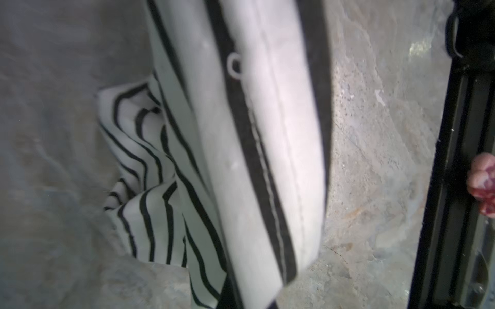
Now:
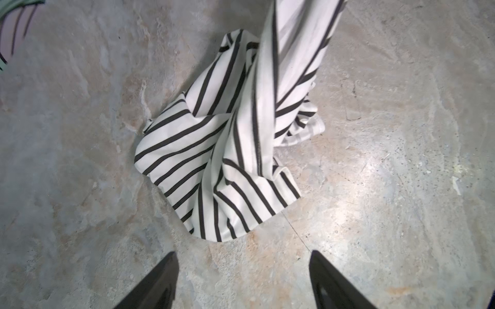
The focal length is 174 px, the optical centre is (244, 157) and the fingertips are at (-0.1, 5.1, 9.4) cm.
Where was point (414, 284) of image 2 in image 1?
[364, 202]
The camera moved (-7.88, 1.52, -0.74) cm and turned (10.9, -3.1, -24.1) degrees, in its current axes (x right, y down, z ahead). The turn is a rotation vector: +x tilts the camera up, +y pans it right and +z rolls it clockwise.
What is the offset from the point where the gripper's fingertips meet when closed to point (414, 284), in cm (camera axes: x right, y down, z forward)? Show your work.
Match in image 1: (364, 202)
Lens distortion: small
Corrected for the turn = (364, 202) rotated by (-10.9, 3.1, 24.1) degrees = (351, 297)
Shift in x = 351 - 414 = -63 px
Pixels from centre = 351 - 244 = 107 px
Depth = (focal length * move right - pixels from centre * move ahead) / shift = (174 * (-7.88) - 107 * (-0.74)) / (-63) = (-1371.12 - (-79.18)) / (-63) = -1291.94 / (-63) = 20.5 cm
Right of the camera ~ 20.2 cm
Down from the camera ~ 14.1 cm
From the fingertips = (right, down, depth) - fingertips = (20.2, 14.1, 20.5) - (-0.1, 5.1, 9.4) = (20.3, 9.0, 11.1) cm
Would the fingertips close on that exact spot? no
